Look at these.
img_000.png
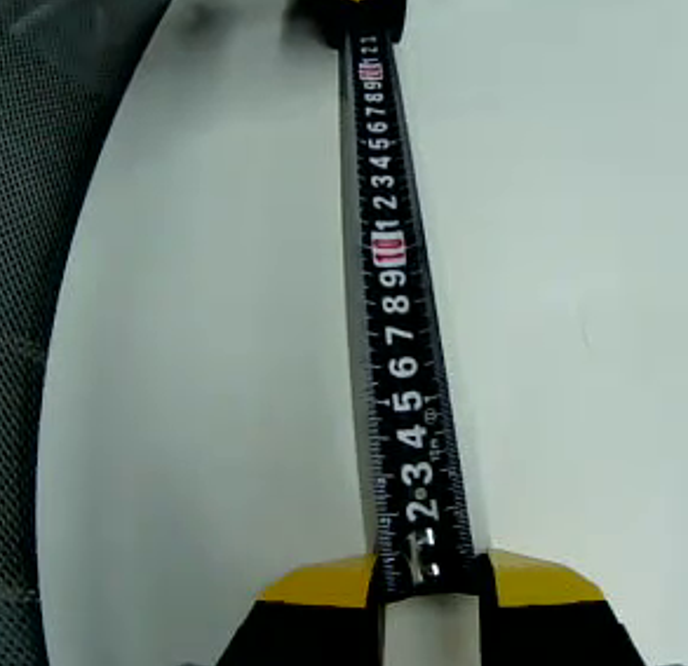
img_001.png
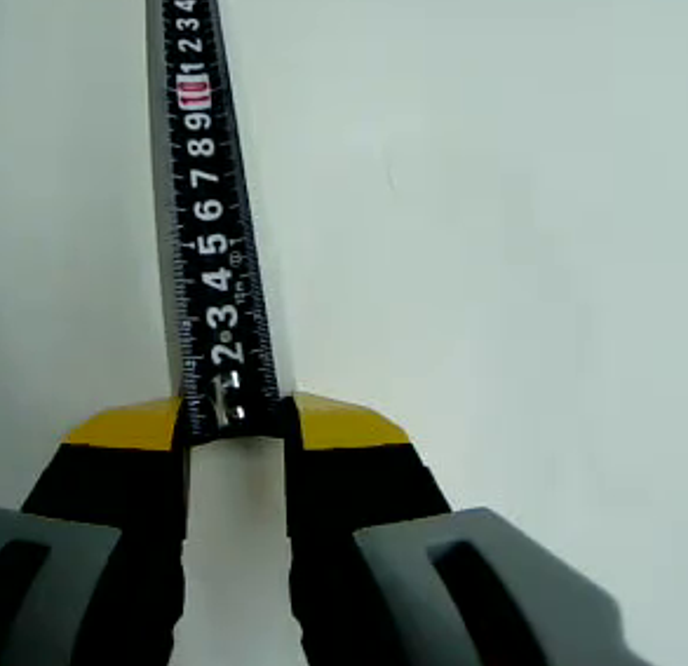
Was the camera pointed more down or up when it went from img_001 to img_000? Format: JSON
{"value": "up"}
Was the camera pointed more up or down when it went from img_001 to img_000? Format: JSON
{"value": "up"}
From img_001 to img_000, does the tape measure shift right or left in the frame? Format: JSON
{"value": "right"}
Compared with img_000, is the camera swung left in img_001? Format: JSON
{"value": "no"}
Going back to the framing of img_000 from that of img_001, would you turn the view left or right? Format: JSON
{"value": "left"}
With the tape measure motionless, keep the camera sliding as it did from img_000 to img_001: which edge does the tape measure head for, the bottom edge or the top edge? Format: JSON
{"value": "the top edge"}
